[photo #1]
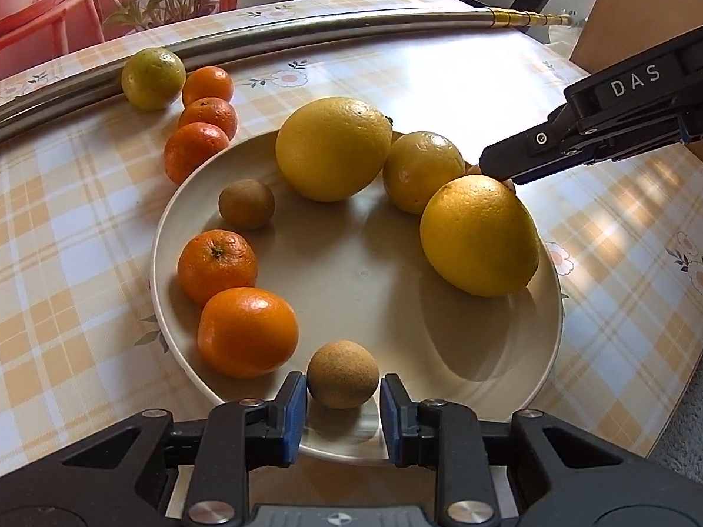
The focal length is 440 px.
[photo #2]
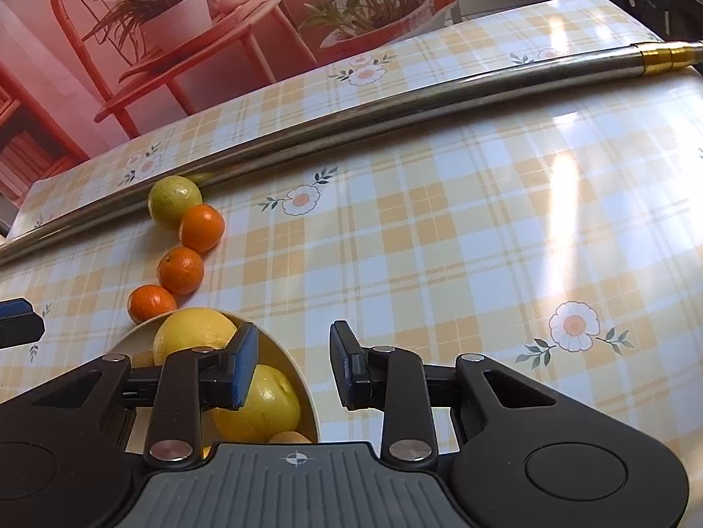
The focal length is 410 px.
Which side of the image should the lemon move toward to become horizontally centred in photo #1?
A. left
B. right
A

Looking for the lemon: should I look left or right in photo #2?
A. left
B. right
A

